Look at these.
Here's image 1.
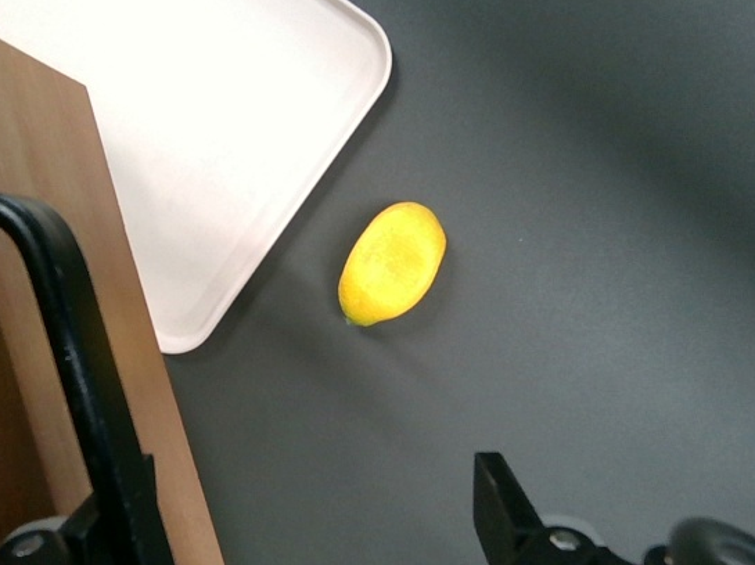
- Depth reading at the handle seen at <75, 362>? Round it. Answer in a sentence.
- That's 11 cm.
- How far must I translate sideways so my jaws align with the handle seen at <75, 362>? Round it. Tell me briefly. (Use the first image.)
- Estimate: 4 cm to the left.
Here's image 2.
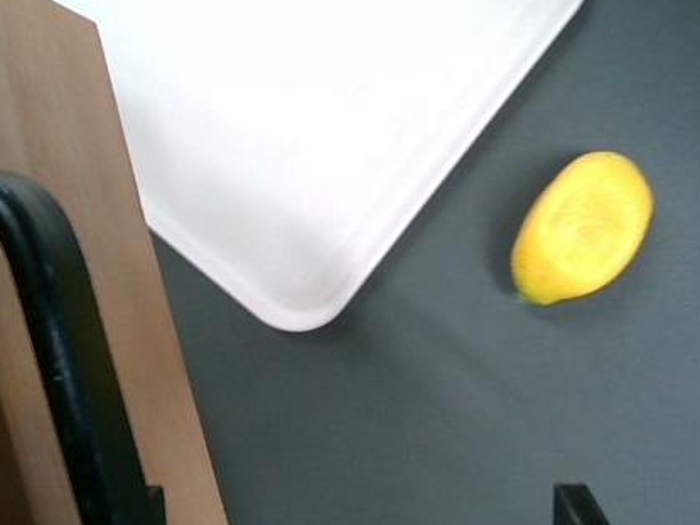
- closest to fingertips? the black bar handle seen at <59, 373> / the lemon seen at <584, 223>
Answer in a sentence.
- I'd say the black bar handle.
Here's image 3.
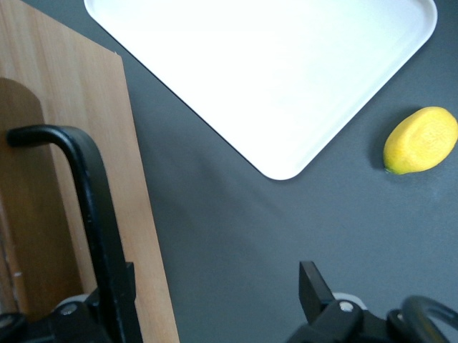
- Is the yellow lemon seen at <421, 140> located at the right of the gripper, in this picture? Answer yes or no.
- yes
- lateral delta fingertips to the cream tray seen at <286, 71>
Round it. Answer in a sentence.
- My estimate is 8 cm to the right.
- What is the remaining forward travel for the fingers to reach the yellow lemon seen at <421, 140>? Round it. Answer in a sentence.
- I'd say 15 cm.
